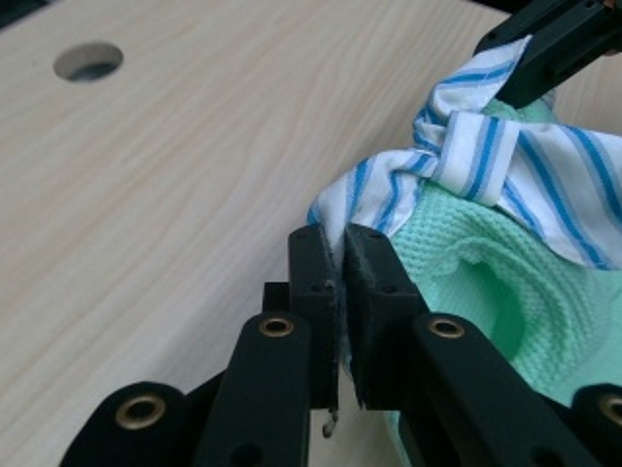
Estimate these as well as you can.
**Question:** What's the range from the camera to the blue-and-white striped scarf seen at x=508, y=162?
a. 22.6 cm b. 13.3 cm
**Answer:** b

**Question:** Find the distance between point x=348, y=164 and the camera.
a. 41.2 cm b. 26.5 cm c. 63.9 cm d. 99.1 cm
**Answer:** b

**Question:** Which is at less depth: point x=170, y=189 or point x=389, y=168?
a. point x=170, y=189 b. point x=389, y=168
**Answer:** b

